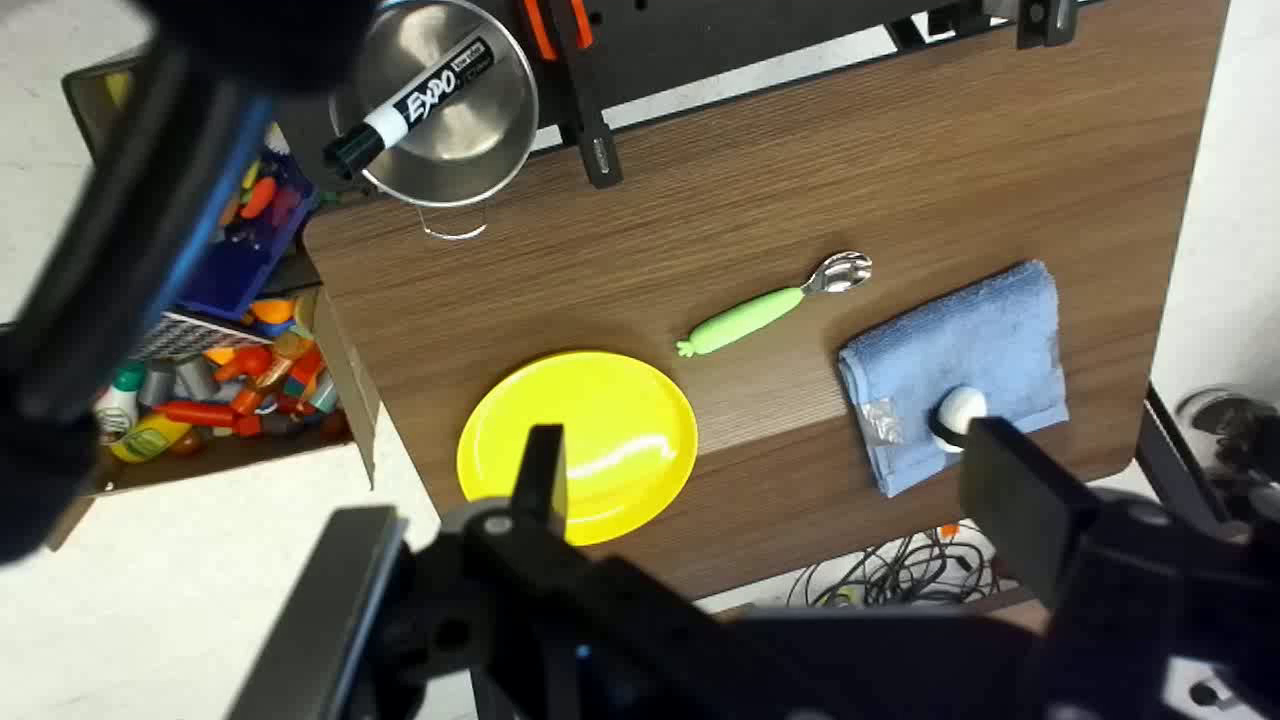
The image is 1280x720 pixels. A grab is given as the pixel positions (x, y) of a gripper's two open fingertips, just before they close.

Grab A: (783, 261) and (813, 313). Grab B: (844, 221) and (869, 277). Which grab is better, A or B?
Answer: A

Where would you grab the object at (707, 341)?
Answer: [[747, 269], [777, 336]]

